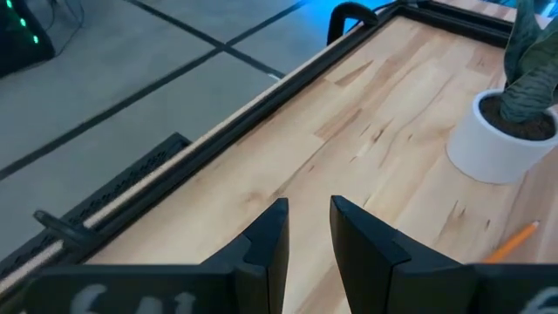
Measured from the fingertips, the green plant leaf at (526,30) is 32.8 cm away.
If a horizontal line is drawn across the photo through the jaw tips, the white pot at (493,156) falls above it.
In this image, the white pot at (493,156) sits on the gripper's right.
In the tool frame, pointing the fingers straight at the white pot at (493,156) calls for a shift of 22.9 cm right and 4.9 cm down.
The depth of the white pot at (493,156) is 31.8 cm.
